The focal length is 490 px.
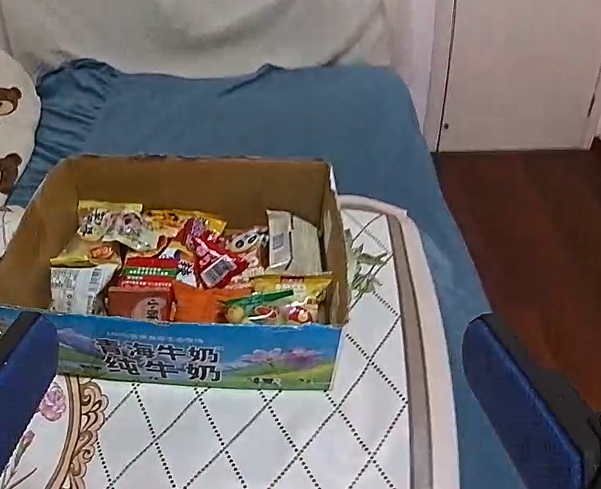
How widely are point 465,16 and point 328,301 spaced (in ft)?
5.314

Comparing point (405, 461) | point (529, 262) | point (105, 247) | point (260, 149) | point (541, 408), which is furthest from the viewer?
point (529, 262)

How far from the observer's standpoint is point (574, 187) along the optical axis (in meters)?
1.905

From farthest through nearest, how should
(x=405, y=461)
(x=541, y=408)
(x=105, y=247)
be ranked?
(x=105, y=247) > (x=405, y=461) > (x=541, y=408)

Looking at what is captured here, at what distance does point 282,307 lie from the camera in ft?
1.558

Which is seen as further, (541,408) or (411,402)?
(411,402)

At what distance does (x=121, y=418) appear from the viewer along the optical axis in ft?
1.452

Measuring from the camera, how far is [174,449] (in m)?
0.421

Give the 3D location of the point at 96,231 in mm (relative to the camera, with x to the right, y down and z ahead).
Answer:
(-241, -11, 551)

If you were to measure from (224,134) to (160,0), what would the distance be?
605mm

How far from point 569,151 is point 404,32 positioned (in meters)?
1.056

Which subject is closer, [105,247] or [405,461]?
[405,461]

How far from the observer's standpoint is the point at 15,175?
4.155 ft

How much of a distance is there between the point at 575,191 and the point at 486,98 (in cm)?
56.6

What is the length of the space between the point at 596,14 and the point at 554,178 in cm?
74.0

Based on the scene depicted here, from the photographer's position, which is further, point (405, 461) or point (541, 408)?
point (405, 461)

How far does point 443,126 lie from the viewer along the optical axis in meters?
2.053

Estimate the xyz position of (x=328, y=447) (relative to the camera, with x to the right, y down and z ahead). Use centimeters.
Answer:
(2.9, 18.7, 42.8)

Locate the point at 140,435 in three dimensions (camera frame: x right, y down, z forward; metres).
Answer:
(-0.147, 0.187, 0.431)

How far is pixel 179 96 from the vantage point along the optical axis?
5.152 feet

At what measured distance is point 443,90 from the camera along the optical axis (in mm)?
1928

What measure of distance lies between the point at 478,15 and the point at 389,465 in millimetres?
1775

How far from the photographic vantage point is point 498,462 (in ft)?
1.369
